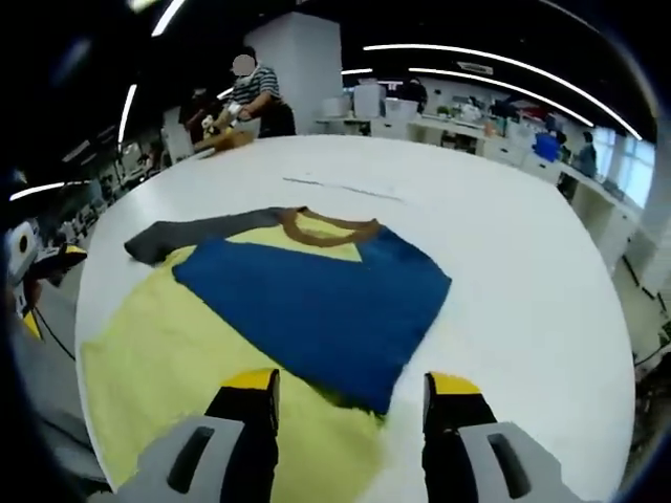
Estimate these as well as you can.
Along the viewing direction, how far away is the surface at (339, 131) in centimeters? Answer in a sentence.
It's roughly 269.5 cm from the lens.
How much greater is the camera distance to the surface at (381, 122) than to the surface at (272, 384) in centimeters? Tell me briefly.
by 187.0 cm
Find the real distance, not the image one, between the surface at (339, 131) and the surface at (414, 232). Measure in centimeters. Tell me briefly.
Around 305.4 cm.
